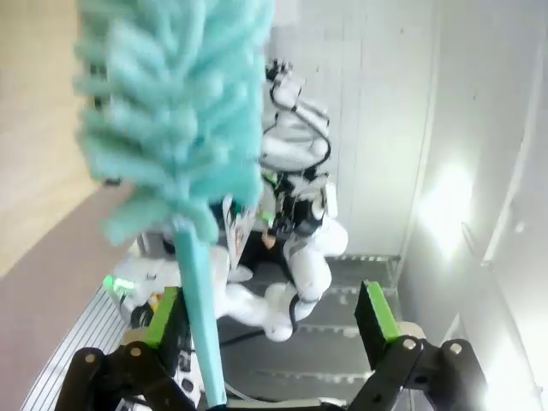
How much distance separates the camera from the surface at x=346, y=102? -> 3.93 m
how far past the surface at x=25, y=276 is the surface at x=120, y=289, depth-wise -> 0.50 m
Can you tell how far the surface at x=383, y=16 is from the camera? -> 3.12 m
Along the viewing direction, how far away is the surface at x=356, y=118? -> 4.05 m
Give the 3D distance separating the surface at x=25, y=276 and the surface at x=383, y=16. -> 4.15 m
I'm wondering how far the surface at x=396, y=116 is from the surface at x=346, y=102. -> 0.73 m
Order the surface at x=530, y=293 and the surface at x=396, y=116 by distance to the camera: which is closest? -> the surface at x=530, y=293
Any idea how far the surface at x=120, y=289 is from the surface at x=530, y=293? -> 2.50 m
